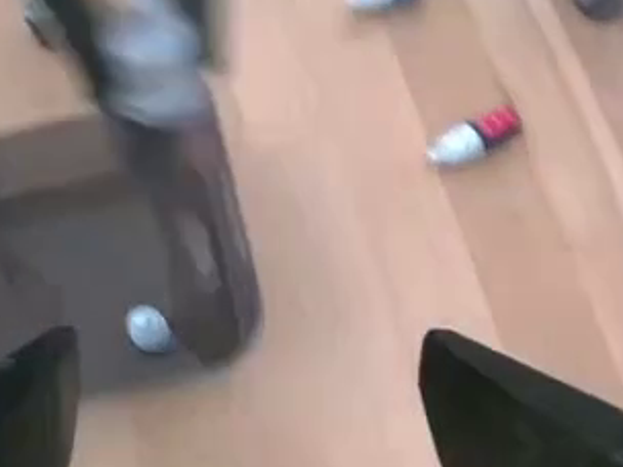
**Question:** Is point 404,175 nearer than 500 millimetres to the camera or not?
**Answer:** yes

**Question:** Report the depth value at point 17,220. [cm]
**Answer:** 34.9 centimetres

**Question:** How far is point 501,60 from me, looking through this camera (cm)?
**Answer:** 40.0 centimetres

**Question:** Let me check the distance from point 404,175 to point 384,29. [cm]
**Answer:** 9.2 centimetres

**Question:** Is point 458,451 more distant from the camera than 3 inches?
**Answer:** yes

